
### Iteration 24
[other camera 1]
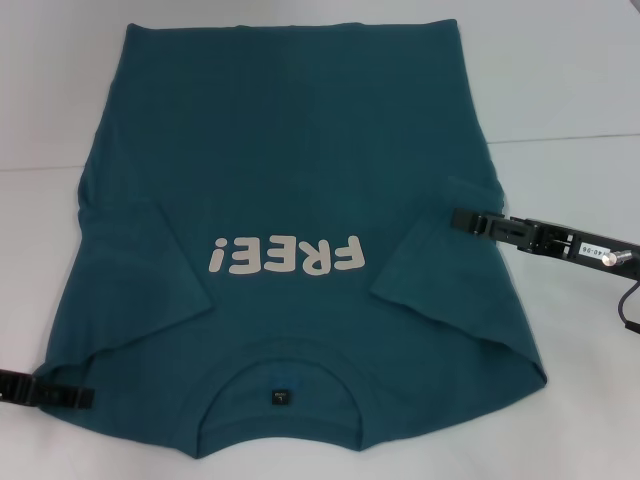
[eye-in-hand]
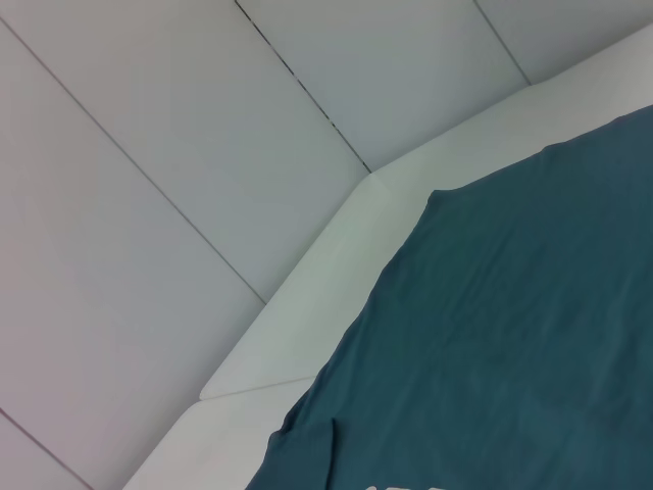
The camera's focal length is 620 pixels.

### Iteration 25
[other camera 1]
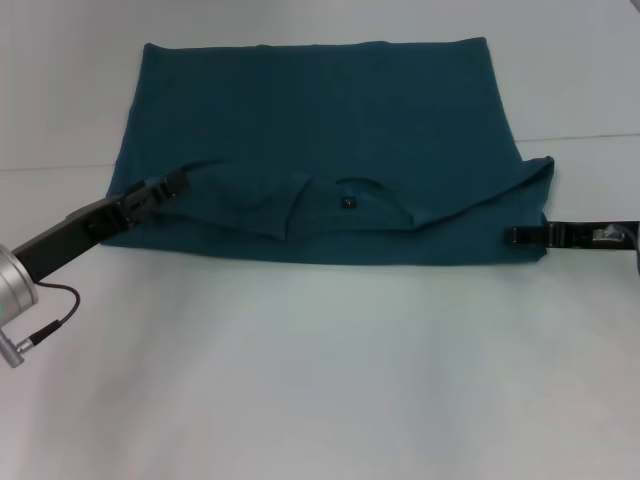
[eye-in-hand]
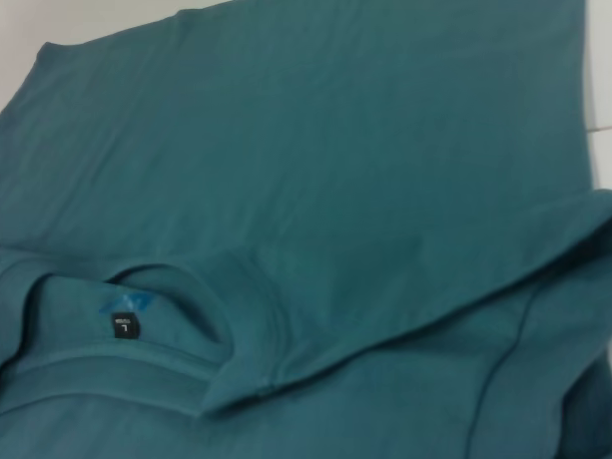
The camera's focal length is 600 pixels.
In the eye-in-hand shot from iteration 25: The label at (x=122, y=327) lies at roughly 341 millimetres from the camera.
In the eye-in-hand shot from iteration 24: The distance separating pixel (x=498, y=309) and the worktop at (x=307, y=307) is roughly 423 millimetres.
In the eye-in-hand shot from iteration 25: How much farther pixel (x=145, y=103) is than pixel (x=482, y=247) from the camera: 237 millimetres.
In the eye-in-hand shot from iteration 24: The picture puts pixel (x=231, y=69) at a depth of 1146 millimetres.
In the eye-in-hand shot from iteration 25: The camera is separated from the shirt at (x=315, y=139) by 394 millimetres.
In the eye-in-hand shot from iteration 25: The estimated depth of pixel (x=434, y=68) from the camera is 399 millimetres.
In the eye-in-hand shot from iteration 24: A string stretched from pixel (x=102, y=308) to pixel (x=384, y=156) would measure 621 millimetres.
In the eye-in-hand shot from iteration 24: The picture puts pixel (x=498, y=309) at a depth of 536 millimetres.
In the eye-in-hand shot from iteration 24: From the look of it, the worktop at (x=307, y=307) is 917 millimetres from the camera.
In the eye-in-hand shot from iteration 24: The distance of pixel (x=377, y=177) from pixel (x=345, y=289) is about 440 millimetres.
